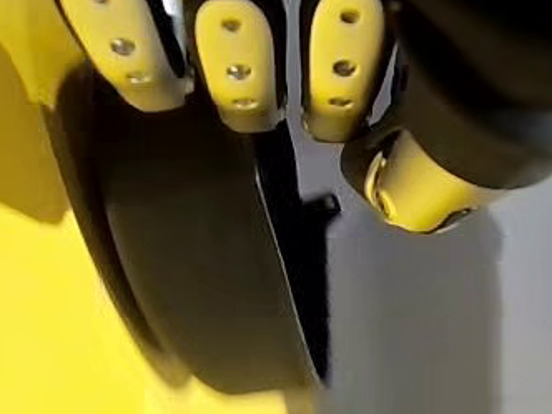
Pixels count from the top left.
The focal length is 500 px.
Straight-line distance, the surface at (461, 2) to the surface at (47, 112) in inches? No need to be exact. Number only.
5
Which is further into the scene, the surface at (431, 275) or the surface at (47, 112)?
surface at (431, 275)
How far away from the viewer does the surface at (255, 386) sit in inches? No need to be exact. Number only.
7
